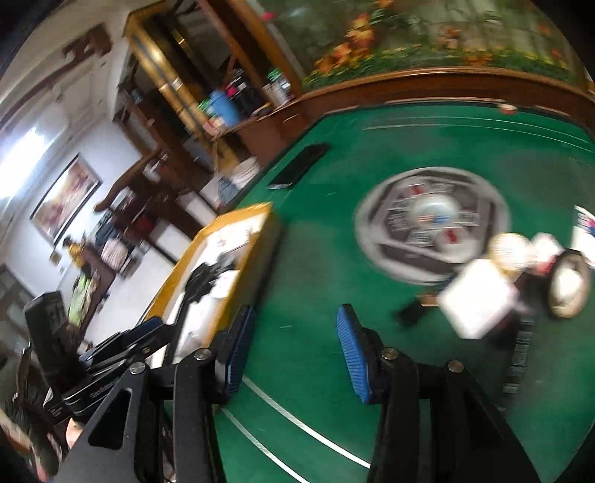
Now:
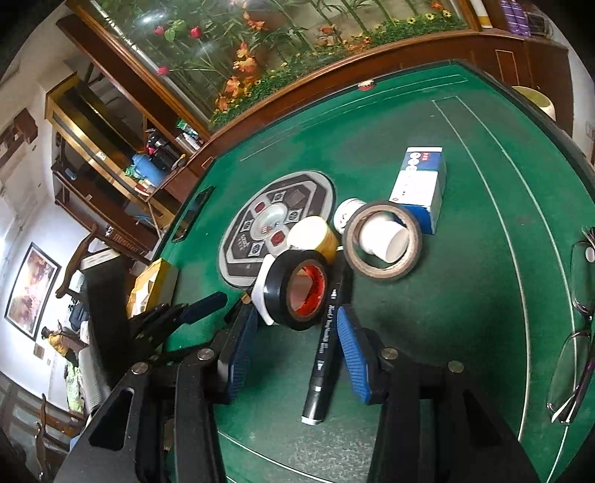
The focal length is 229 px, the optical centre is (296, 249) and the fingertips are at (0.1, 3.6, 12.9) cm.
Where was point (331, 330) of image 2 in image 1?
[524, 354]
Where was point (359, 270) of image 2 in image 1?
[551, 304]
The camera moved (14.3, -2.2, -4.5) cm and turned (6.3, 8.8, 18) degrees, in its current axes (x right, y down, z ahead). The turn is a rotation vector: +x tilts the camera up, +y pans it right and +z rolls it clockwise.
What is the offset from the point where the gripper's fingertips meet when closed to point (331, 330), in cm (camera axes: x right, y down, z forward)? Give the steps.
Match in image 1: (524, 354)
Lens distortion: too large to triangulate
Depth by eye ≈ 15.6 cm
Right of the camera ≈ 2.5 cm
Down from the camera ≈ 5.8 cm
Offset = (right, down, depth) - fingertips = (2.5, 5.8, 15.6) - (0.1, 3.6, 12.9) = (2.4, 2.2, 2.7) cm
Would the fingertips close on that exact spot? no
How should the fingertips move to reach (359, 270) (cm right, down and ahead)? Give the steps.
Match in image 1: (551, 304)
Lens distortion: too large to triangulate
Depth by eye ≈ 16.0 cm
Right of the camera = (x - centre x) × depth / focal length = (359 - 296) × 16.0 / 229 = 4.4 cm
Down from the camera = (y - centre y) × depth / focal length = (270 - 249) × 16.0 / 229 = 1.5 cm
Offset = (right, down, depth) - fingertips = (4.4, 1.5, 16.0) - (0.1, 3.6, 12.9) = (4.3, -2.1, 3.1) cm
Would the fingertips close on that exact spot? no
